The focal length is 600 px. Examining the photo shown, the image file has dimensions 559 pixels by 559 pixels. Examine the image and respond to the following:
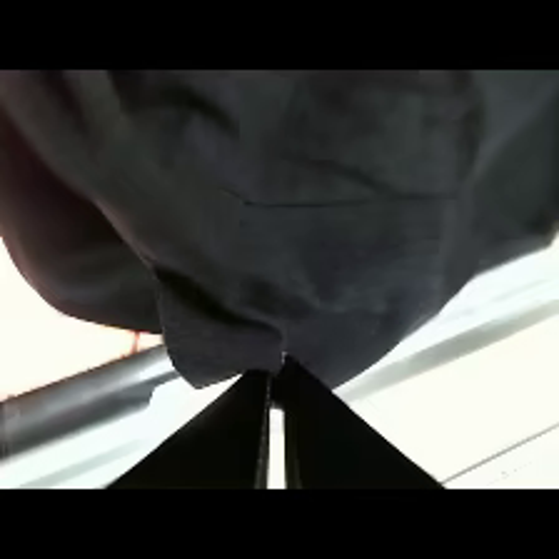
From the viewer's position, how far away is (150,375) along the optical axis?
0.29 metres

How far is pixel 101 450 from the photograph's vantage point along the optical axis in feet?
0.96

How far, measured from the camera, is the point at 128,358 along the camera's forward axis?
28.3cm

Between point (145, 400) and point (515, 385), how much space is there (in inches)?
9.28

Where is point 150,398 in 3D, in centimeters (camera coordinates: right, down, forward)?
(-5.4, 5.4, 29.4)

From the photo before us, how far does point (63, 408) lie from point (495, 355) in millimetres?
251

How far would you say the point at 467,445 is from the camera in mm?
383

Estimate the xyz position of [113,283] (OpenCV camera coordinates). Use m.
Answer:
(-0.063, -0.002, 0.256)

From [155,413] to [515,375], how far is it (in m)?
0.23

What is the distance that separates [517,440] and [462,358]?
3.44 inches

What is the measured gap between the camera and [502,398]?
15.04 inches

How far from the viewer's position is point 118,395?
0.29m

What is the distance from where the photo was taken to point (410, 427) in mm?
361

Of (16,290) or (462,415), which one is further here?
(462,415)

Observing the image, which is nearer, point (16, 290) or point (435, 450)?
point (16, 290)

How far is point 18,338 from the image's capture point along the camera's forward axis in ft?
0.86

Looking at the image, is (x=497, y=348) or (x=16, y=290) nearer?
(x=16, y=290)

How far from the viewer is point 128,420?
0.965ft

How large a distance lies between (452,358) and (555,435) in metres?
0.12

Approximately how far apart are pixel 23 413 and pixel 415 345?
8.24 inches

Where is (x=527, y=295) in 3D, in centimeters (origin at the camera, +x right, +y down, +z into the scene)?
(16.0, 0.4, 36.0)
